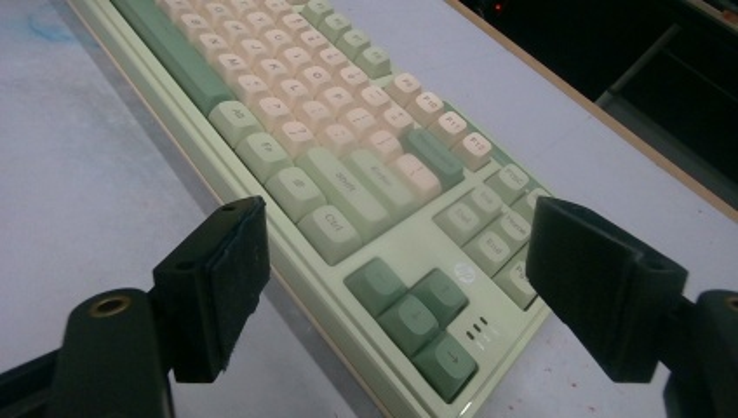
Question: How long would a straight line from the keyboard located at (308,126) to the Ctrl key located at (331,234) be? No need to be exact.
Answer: Roughly 65 mm.

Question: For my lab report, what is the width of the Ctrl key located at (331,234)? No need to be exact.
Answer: Roughly 22 mm.

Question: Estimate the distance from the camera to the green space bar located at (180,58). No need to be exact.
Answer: Roughly 186 mm.

